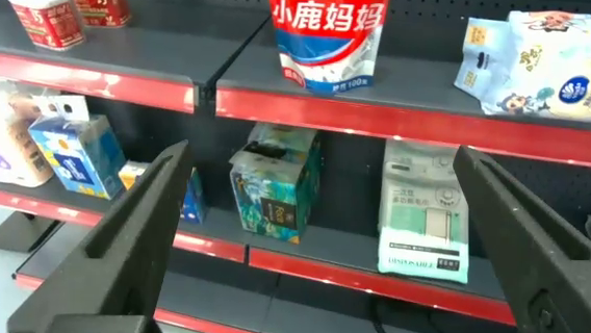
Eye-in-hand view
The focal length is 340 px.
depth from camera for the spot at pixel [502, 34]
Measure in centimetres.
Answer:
37.3 centimetres.
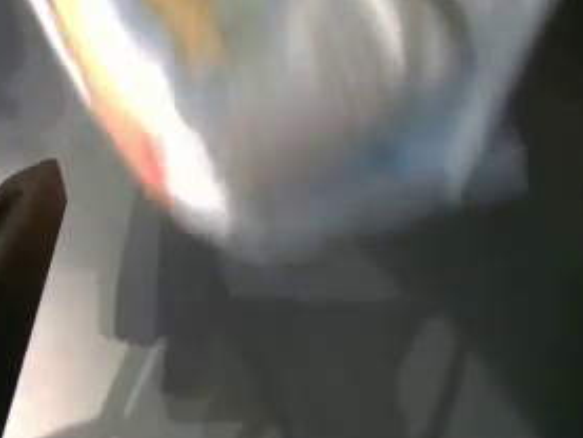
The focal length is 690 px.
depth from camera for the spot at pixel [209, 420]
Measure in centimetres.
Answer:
19.1 centimetres.
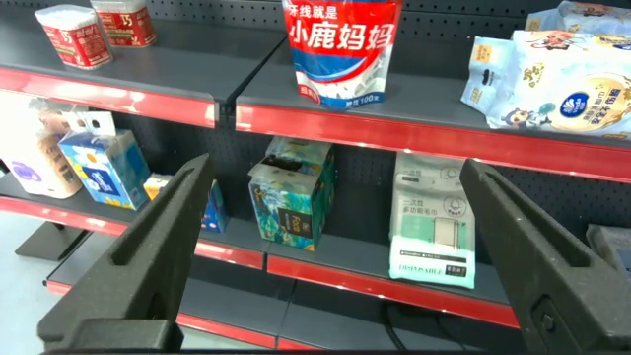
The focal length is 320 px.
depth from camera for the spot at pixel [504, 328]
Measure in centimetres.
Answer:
92.9 centimetres.
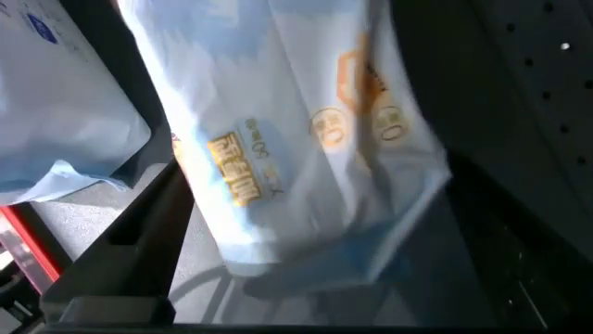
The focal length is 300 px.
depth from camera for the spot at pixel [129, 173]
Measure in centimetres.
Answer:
16.9 centimetres.
